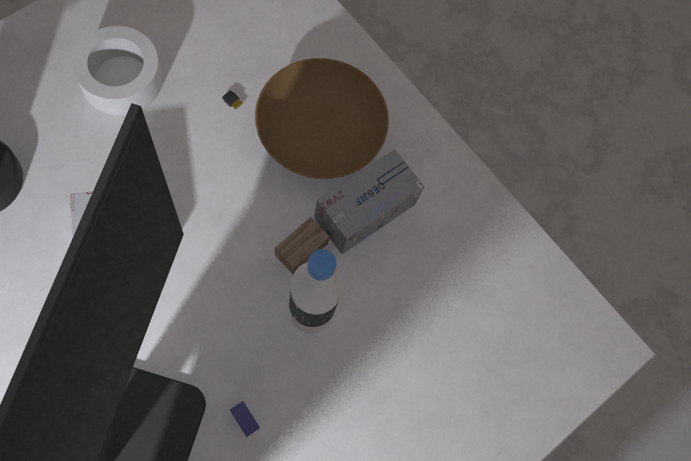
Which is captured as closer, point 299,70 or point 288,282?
point 288,282

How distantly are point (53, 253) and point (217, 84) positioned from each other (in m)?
0.33

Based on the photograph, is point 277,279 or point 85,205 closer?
point 85,205

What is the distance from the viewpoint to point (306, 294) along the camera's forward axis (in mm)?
867

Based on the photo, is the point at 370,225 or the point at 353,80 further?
the point at 353,80

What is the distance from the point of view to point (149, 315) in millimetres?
868

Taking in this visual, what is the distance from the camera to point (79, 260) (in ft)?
1.90

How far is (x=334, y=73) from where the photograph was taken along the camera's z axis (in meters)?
1.11

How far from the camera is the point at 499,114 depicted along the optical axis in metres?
2.12

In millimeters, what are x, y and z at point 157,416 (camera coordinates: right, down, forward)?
(-234, 231, 955)

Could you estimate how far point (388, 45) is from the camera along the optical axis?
215.6 centimetres

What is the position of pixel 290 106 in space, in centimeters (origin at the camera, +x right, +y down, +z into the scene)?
(-8.0, -17.9, 111.1)

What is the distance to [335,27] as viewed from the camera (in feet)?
3.83

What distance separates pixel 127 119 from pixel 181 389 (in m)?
0.46

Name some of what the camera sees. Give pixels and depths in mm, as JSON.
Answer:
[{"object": "bowl", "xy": [322, 118], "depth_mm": 1113}]

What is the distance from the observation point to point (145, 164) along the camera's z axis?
2.206 ft

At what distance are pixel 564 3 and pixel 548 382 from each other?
1.55 meters

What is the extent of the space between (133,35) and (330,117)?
29.9 centimetres
